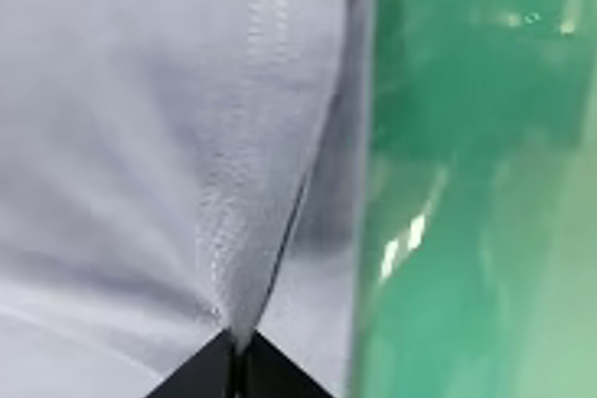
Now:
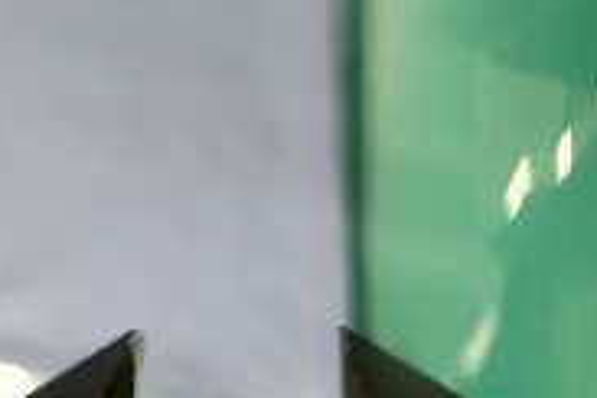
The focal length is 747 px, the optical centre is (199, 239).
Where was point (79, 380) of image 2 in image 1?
on the gripper
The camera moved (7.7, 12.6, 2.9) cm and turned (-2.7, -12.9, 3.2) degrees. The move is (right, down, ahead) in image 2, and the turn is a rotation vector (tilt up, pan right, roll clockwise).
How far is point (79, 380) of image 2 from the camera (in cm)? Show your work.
Match in image 1: it moves with the camera, so can't triangulate
Depth ≈ 13.6 cm
